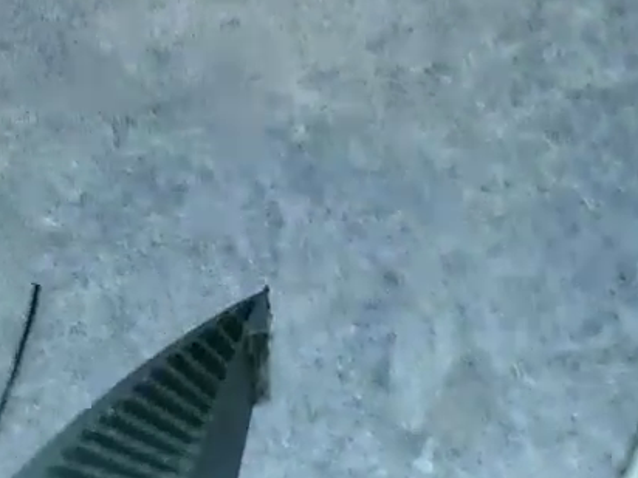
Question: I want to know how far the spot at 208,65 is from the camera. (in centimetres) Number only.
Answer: 20.1

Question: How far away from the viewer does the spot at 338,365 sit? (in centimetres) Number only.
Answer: 19.4

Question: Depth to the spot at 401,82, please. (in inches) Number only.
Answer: 7.4

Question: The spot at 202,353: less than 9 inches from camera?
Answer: yes

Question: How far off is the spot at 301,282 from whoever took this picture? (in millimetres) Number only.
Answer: 196

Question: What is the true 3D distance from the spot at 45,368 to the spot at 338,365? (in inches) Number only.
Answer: 3.7

